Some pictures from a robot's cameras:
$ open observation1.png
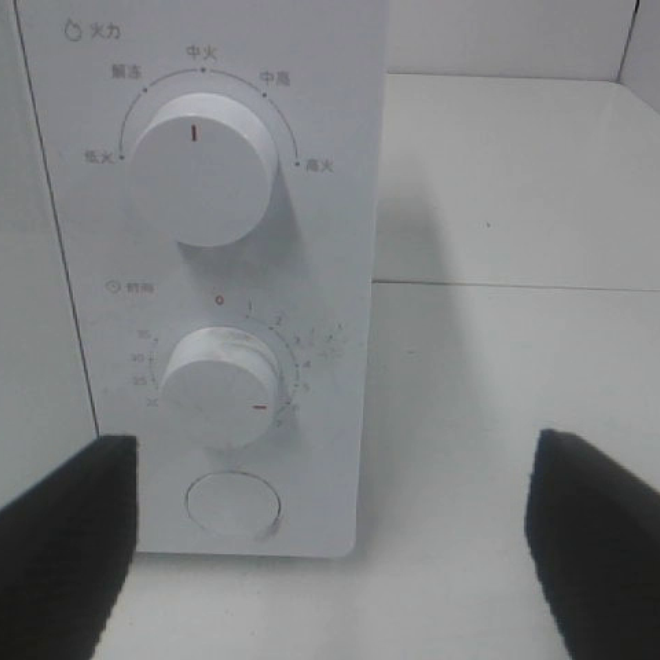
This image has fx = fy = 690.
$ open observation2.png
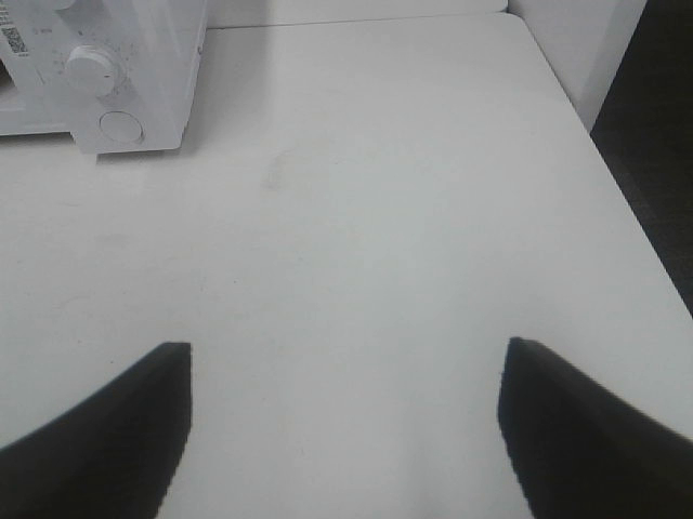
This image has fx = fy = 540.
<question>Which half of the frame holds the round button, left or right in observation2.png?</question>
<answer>Left.</answer>
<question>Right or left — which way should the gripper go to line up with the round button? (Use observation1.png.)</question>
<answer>Left.</answer>
